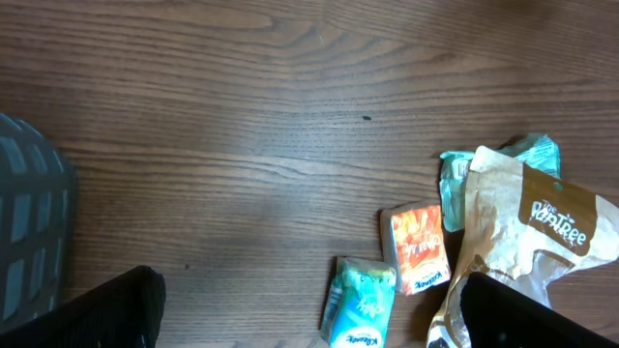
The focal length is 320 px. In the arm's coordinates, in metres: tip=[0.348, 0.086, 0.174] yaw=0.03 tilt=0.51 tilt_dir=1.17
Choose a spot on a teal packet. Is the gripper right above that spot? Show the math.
Teal packet: at (362, 290)
Going straight down, the gripper lands at: (261, 215)
Error right in the picture ~ 0.080 m
Error up in the picture ~ -0.060 m
Picture right, in the arm's axes = (cos(yaw), sin(yaw)) = (cos(0.03), sin(0.03)) = (1.000, 0.030)
Picture up, in the arm's axes = (-sin(yaw), cos(yaw)) = (-0.030, 1.000)
Move = error right * picture right + error up * picture up = 0.080 * (1.000, 0.030) + (-0.060) * (-0.030, 1.000) = (0.082, -0.058) m
Target = tip + move = (0.348, 0.086) + (0.082, -0.058) = (0.430, 0.028) m
Distance to move = sqrt(0.082**2 + (-0.058)**2) = 0.100 m
Lined up (within 0.02 m)? 0.100 >= 0.02, so no
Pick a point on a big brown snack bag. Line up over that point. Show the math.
Big brown snack bag: at (540, 235)
Going straight down, the gripper lands at: (261, 215)
Error right in the picture ~ 0.223 m
Error up in the picture ~ -0.014 m
Picture right, in the arm's axes = (cos(yaw), sin(yaw)) = (cos(0.03), sin(0.03)) = (1.000, 0.030)
Picture up, in the arm's axes = (-sin(yaw), cos(yaw)) = (-0.030, 1.000)
Move = error right * picture right + error up * picture up = 0.223 * (1.000, 0.030) + (-0.014) * (-0.030, 1.000) = (0.223, -0.007) m
Target = tip + move = (0.348, 0.086) + (0.223, -0.007) = (0.571, 0.079) m
Distance to move = sqrt(0.223**2 + (-0.007)**2) = 0.223 m
Lined up to begin with (within 0.02 m)? 0.223 >= 0.02, so no
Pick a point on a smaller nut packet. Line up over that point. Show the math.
Smaller nut packet: at (411, 231)
Going straight down, the gripper lands at: (261, 215)
Error right in the picture ~ 0.130 m
Error up in the picture ~ -0.014 m
Picture right, in the arm's axes = (cos(yaw), sin(yaw)) = (cos(0.03), sin(0.03)) = (1.000, 0.030)
Picture up, in the arm's axes = (-sin(yaw), cos(yaw)) = (-0.030, 1.000)
Move = error right * picture right + error up * picture up = 0.130 * (1.000, 0.030) + (-0.014) * (-0.030, 1.000) = (0.130, -0.010) m
Target = tip + move = (0.348, 0.086) + (0.130, -0.010) = (0.478, 0.076) m
Distance to move = sqrt(0.130**2 + (-0.010)**2) = 0.130 m
Lined up to begin with (within 0.02 m)? 0.130 >= 0.02, so no
